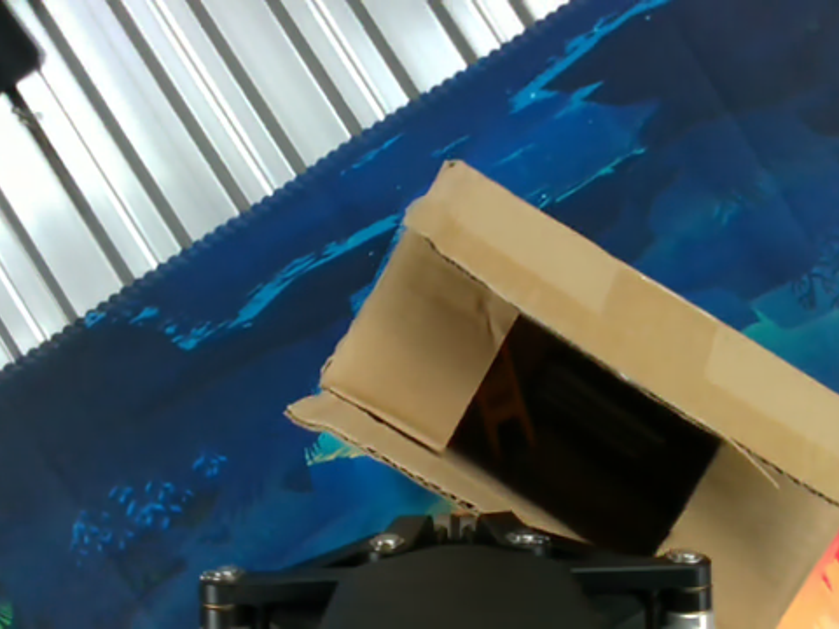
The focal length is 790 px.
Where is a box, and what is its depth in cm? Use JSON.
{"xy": [721, 462], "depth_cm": 31.3}
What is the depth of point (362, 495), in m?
0.454
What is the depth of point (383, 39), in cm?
46.2
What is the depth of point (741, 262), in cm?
45.6
